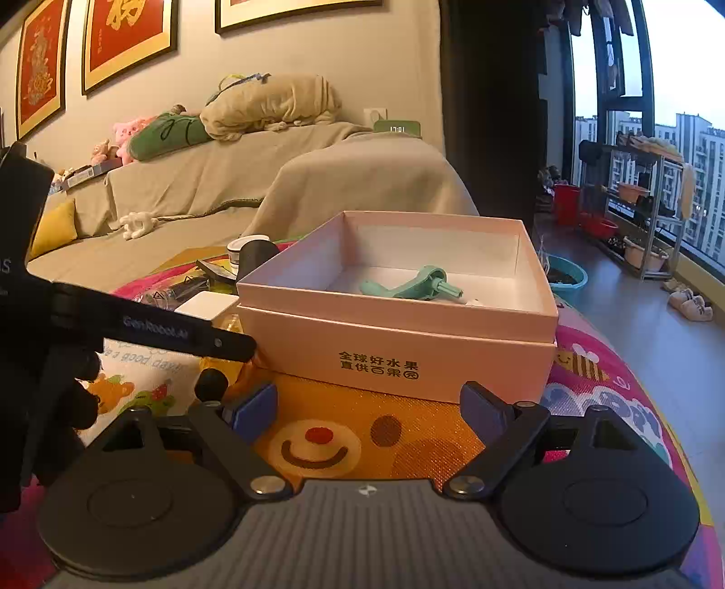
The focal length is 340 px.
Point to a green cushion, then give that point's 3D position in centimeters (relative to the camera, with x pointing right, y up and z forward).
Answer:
(167, 134), at (-74.4, 63.7, 97.7)

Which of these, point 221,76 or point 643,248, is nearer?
point 221,76

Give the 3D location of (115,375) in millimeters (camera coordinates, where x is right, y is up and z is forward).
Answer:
(-216, -60, 227)

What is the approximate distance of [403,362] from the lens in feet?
0.62

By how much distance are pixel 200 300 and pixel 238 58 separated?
132.2 centimetres

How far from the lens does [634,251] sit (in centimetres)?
159.9

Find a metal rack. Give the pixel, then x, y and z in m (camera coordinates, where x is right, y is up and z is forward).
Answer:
(652, 217), at (1.608, 0.499, 1.351)

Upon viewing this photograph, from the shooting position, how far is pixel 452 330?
0.17m

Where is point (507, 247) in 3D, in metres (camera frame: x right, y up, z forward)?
(0.144, 0.060, 0.325)

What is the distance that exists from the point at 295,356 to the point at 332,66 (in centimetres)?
128.2

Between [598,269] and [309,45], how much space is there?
1928 millimetres

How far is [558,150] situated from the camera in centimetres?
297.4

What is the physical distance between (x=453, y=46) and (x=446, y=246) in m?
0.62

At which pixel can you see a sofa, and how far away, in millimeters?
[254,181], 1061 millimeters

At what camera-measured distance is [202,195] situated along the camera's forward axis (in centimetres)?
109.4

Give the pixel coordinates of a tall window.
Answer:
(688, 135)

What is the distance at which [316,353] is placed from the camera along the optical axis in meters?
0.21

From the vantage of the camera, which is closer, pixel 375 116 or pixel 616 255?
pixel 375 116

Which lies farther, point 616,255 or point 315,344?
point 616,255

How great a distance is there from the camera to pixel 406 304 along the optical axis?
0.17 m

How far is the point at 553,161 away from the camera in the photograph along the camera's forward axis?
3043mm
